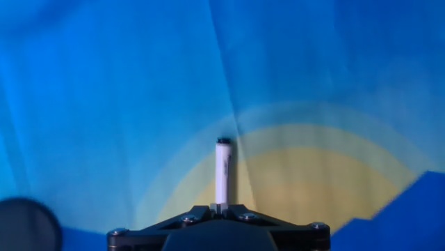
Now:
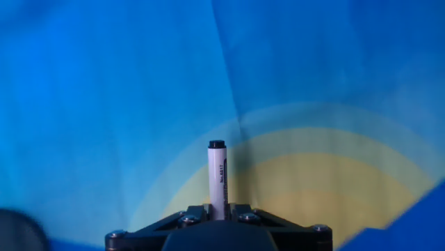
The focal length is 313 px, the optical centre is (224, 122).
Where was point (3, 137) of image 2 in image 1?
out of view
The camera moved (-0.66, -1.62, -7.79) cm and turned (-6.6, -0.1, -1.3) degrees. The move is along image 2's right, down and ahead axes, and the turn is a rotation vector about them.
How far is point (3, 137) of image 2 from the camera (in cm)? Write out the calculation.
In image 1: out of view, so can't triangulate
Depth by eye ≈ 38.0 cm
